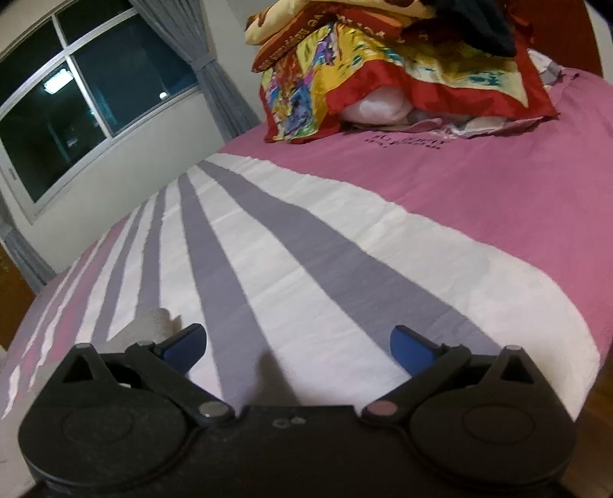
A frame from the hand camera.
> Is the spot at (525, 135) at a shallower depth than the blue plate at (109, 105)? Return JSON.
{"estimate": null}
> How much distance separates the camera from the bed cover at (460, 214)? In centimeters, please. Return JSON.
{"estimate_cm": 21.4}
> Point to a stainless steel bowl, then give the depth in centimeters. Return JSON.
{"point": null, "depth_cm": null}
